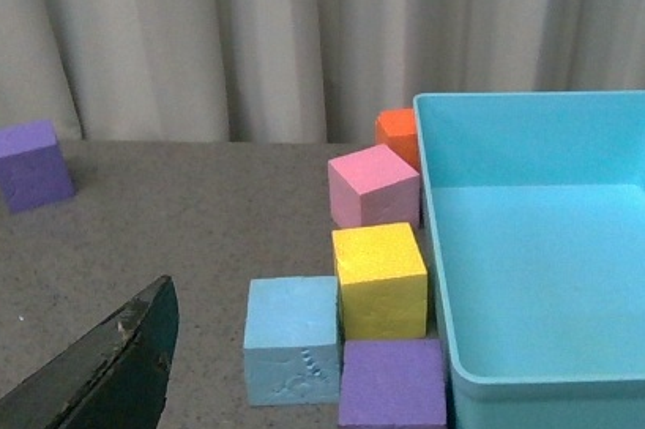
how far is the purple cube at x=393, y=409 off the gripper line vertically in the hand cam -> 22.1 centimeters down relative to the gripper axis.
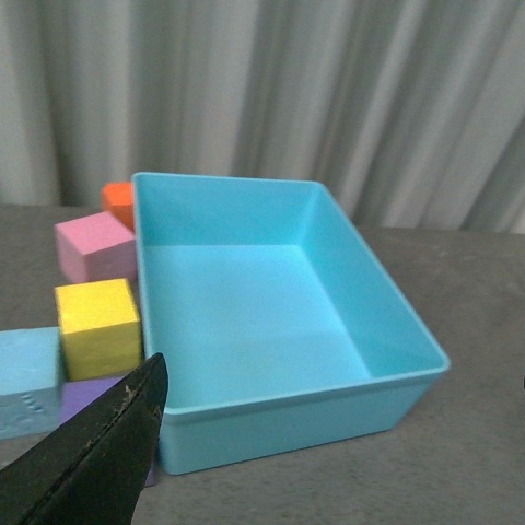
how far is the resting block at x=13, y=372 off the gripper line vertically in the hand cam -> 16.0 centimeters down relative to the gripper axis.
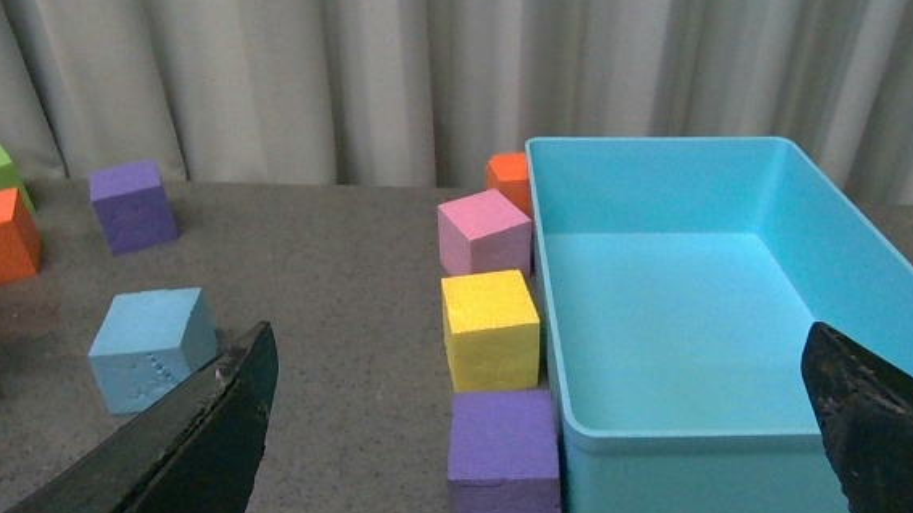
how far is the purple cube at x=503, y=452 off the gripper line vertically in the hand cam -> 22.0 centimeters down relative to the gripper axis.
